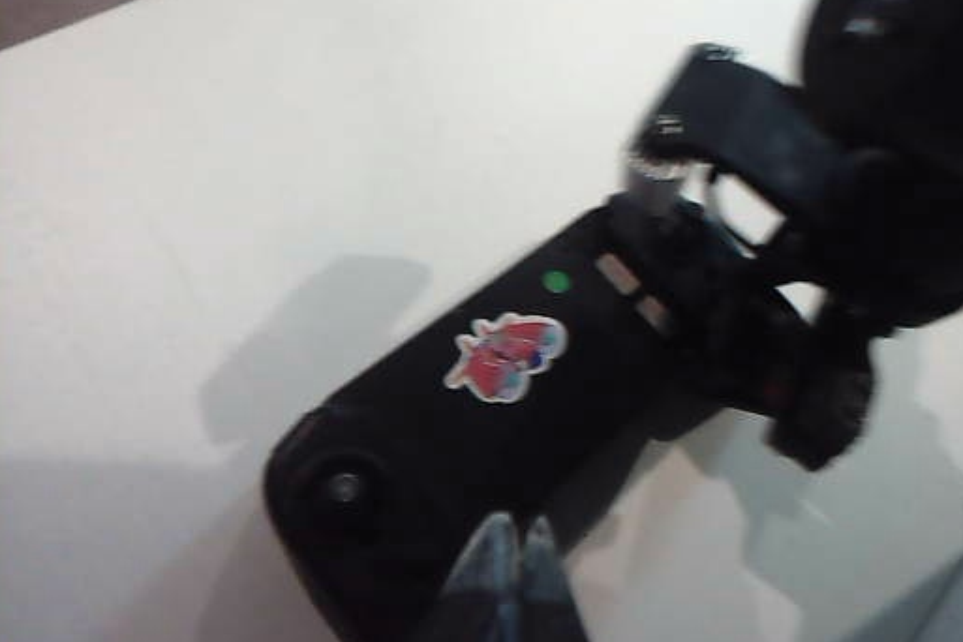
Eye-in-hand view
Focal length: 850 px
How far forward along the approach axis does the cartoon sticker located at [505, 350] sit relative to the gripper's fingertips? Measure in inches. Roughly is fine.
approximately 8 in

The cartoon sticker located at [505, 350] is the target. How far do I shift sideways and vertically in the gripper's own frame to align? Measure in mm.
31 mm to the left, 134 mm down

